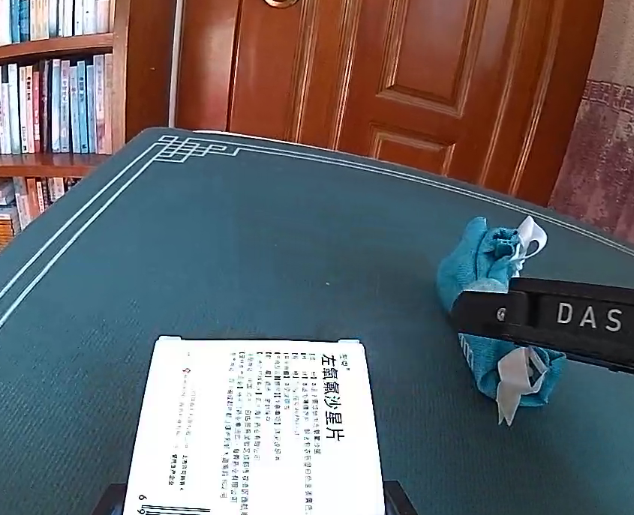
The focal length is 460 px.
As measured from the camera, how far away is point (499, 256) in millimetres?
239

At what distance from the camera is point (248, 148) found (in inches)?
18.18

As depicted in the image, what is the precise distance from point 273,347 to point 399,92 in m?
0.896

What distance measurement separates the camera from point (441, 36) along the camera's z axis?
860 mm

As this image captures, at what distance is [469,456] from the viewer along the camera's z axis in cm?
18.0

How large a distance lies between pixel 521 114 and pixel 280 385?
992 millimetres

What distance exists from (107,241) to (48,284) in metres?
0.055

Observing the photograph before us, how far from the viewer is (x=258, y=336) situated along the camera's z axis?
222mm

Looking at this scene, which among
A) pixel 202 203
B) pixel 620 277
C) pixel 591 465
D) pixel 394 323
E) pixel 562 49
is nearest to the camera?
pixel 591 465

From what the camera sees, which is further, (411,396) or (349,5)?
(349,5)

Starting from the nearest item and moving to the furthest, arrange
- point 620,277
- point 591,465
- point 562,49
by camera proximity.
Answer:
point 591,465 < point 620,277 < point 562,49

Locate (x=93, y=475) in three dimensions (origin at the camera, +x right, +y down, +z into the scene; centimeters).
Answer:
(-8.1, 7.7, 13.9)

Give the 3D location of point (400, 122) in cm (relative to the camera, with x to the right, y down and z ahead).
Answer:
(17.8, -29.2, 94.9)

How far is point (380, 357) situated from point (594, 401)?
137 mm

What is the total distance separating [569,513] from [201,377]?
0.557 feet

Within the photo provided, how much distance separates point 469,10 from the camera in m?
0.827

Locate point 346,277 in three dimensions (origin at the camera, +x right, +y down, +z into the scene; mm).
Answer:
(18, 12, 281)

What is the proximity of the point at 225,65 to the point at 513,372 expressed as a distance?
2.946ft

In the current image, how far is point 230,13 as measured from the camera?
0.858 meters

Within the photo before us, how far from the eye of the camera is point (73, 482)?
13.5cm

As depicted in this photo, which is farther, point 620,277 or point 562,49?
point 562,49

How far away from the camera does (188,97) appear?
3.128 feet
